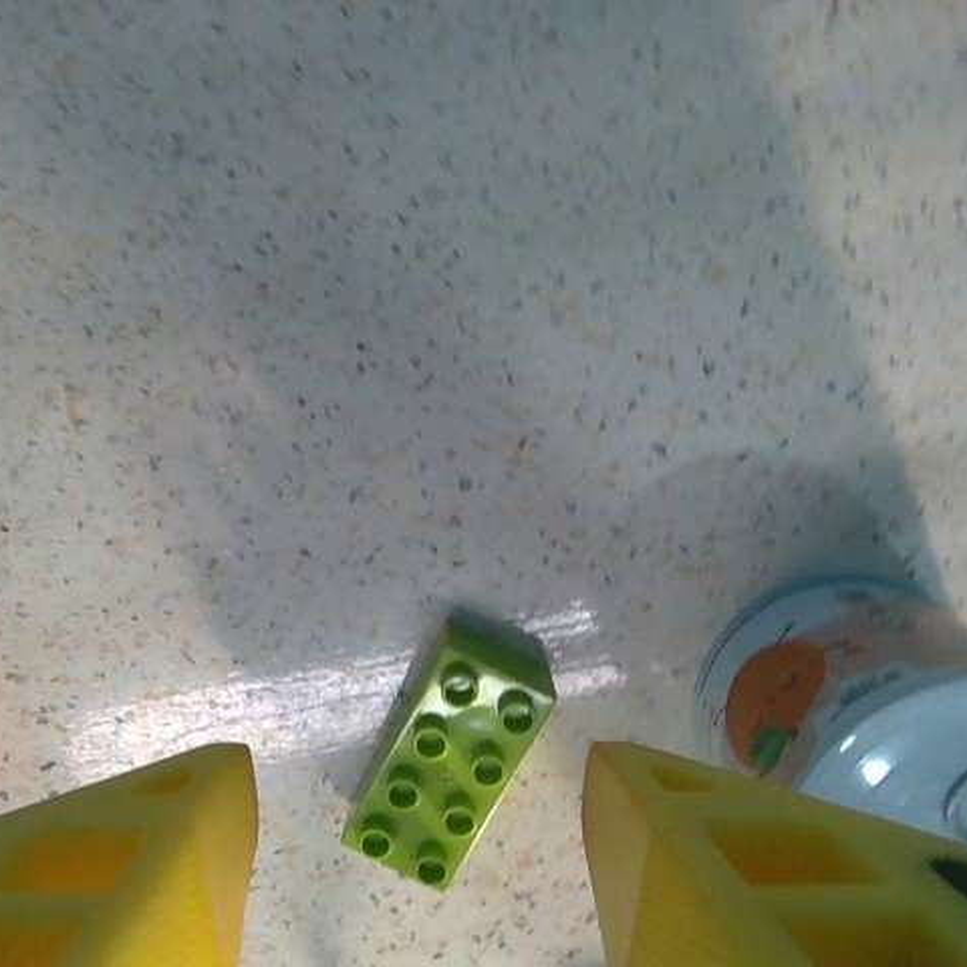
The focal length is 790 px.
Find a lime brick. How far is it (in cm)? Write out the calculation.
Position in the image: (450, 780)
Edge pixels: (391, 869), (513, 625)
Apparent span = sqrt((513 - 391)^2 + (869 - 625)^2) = 273 px
Physical span: about 7.1 cm
Distance from the camera = focal length * physical span / apparent span = 790 * 7.1 / 273 = 20.5 cm
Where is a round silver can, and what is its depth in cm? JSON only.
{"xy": [889, 706], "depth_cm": 14.8}
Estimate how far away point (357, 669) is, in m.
0.217
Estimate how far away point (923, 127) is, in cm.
18.2
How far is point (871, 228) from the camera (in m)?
0.187
